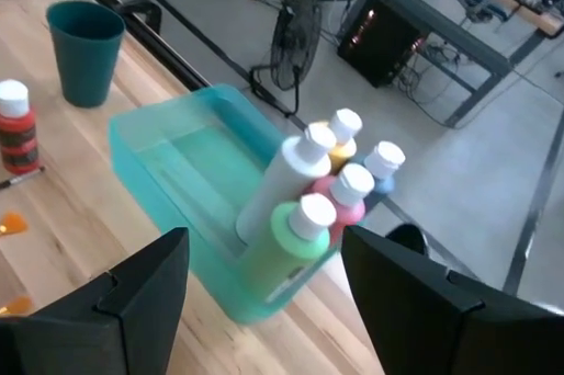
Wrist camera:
Input: If the white bottle at (301, 165) were pushed toward the right edge of the photo, would it get horizontally farther from the dark cup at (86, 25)?
Output: yes
Input: Is it accurate to tell a viewer of this photo that the dark cup sits on the right side of the white bottle at (301, 165)?
Output: no
Input: Is it true that the blue bottle at (383, 161) is anywhere but the right half of the image?
Output: no
